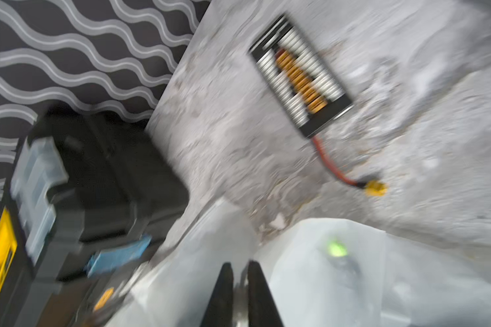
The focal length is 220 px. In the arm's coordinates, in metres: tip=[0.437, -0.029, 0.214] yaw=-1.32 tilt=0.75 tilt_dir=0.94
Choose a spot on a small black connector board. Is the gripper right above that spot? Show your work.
Small black connector board: at (301, 76)
Going straight down, the gripper lands at: (329, 209)
Error right in the image ≈ -0.026 m
Error up in the image ≈ 0.153 m
Image right, in the arm's axes = (cos(yaw), sin(yaw)) = (cos(-1.32), sin(-1.32)) = (0.248, -0.969)
Image up, in the arm's axes = (-sin(yaw), cos(yaw)) = (0.969, 0.248)
Move = error right · image right + error up · image up = -0.026 · (0.248, -0.969) + 0.153 · (0.969, 0.248) = (0.142, 0.063) m
Goal = tip + move = (0.437, -0.029) + (0.142, 0.063) = (0.579, 0.034) m
Distance to move = √(0.142² + 0.063²) = 0.155 m
Lined up (within 0.02 m)? 0.155 ≥ 0.02, so no
